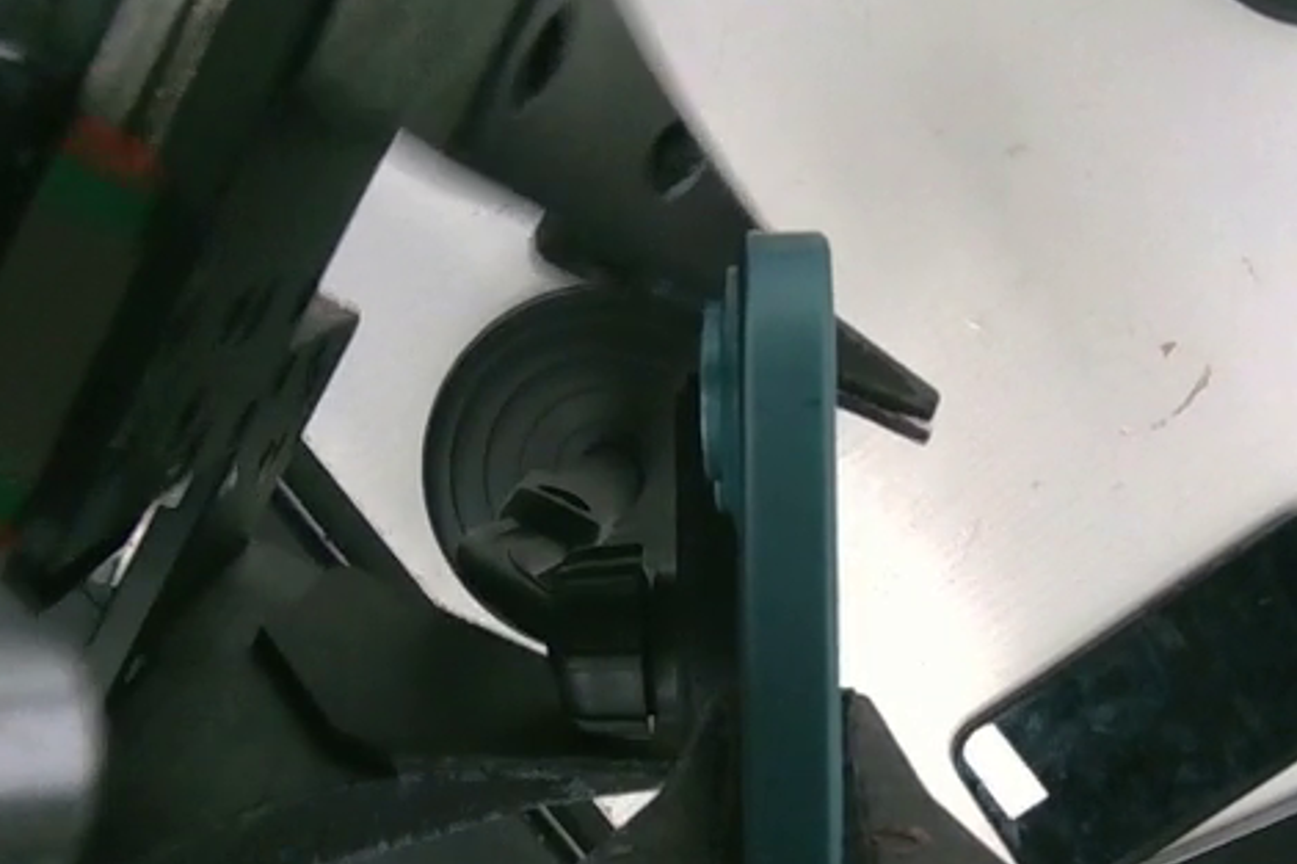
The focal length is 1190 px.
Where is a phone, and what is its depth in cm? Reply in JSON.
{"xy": [1262, 655], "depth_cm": 39.1}
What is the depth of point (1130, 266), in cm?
37.7
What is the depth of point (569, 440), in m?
0.367
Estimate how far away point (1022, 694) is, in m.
0.389
